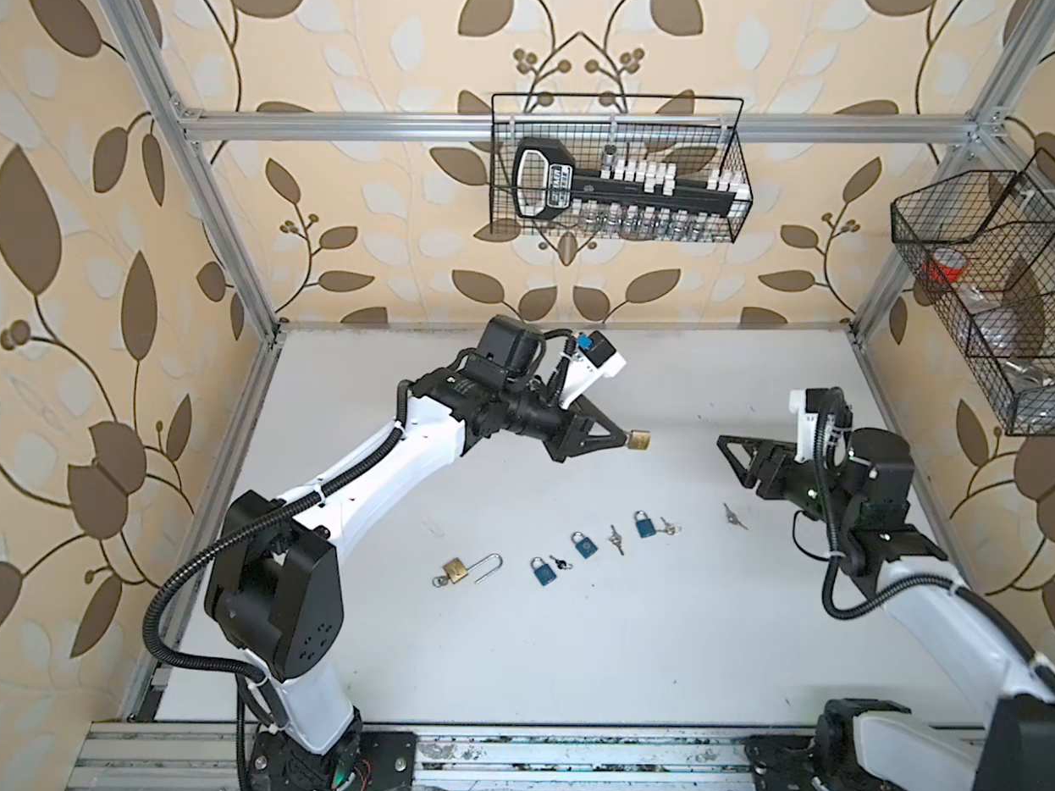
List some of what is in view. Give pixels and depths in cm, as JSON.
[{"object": "blue padlock beside brass", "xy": [545, 575], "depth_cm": 90.4}, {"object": "blue padlock", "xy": [643, 528], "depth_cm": 95.1}, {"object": "blue padlock", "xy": [584, 545], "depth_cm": 93.1}, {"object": "long-shackle brass padlock", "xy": [455, 571], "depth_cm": 90.6}, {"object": "black tool with white bits", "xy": [547, 185], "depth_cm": 86.3}, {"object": "red capped clear bottle", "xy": [943, 265], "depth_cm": 89.3}]
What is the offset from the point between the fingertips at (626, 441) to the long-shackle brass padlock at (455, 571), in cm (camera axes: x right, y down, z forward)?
-22.6, 20.0, 14.0
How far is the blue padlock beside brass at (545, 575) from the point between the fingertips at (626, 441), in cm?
26.6
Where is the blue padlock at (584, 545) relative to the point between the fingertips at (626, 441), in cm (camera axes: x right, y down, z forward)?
-3.6, 16.9, 16.6
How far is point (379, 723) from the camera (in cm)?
78.9
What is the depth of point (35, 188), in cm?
70.5
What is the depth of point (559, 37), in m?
0.86
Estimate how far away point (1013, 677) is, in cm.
45.3
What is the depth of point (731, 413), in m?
1.10
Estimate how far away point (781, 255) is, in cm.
113.4
